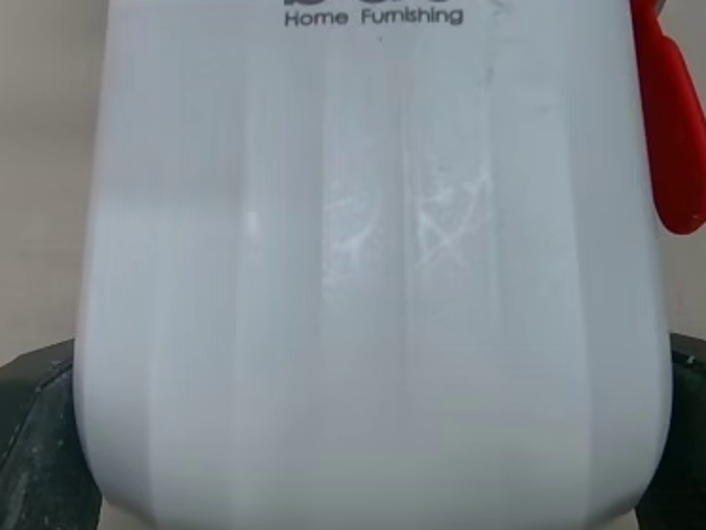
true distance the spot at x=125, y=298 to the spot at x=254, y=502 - 2 centimetres
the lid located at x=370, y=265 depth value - 7 centimetres
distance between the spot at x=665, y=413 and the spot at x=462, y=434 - 2 centimetres
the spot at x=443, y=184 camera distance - 7 centimetres
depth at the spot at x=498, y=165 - 7 centimetres
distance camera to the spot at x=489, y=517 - 7 centimetres
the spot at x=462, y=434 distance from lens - 7 centimetres
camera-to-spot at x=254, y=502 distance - 7 centimetres
